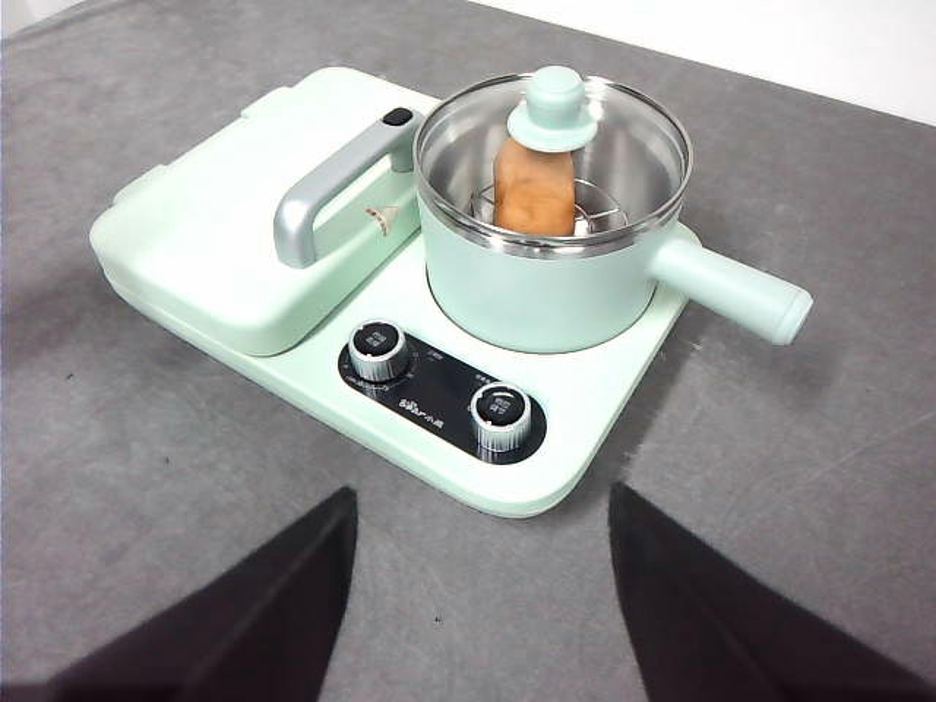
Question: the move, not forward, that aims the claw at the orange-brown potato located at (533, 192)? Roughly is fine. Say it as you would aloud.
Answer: Right: three centimetres; up: two centimetres

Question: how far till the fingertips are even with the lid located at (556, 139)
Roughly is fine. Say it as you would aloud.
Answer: Twenty-six centimetres

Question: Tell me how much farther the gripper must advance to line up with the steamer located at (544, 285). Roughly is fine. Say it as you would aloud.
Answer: Twenty-four centimetres

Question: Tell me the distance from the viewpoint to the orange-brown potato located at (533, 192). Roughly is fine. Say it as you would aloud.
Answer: Thirty-seven centimetres

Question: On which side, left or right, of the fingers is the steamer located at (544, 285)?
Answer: Right

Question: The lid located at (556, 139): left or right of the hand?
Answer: Right

